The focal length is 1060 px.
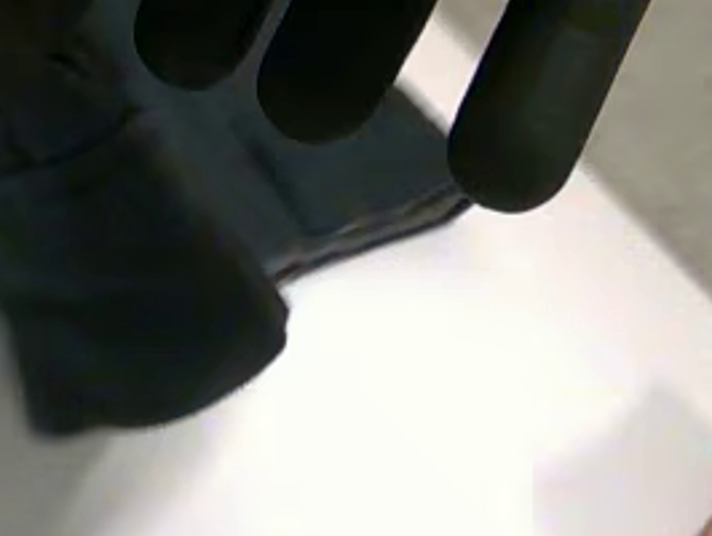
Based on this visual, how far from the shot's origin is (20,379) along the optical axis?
251 mm

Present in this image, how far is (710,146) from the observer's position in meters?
0.688

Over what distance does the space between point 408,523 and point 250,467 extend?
61mm

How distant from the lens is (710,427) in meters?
0.555

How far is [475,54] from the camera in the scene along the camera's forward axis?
704 mm

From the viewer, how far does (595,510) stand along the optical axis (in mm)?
416

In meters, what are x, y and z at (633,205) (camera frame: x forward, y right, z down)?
(0.714, 0.174, -0.042)

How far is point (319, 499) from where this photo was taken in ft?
1.002

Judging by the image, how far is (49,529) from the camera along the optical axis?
232 mm

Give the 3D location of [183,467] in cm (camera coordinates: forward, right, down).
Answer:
(27.3, -4.5, 5.1)

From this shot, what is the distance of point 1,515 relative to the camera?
0.225m

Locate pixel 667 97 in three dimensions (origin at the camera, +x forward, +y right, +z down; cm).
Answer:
(68.4, 18.9, -10.7)

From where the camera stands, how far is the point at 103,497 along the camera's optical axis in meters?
0.249
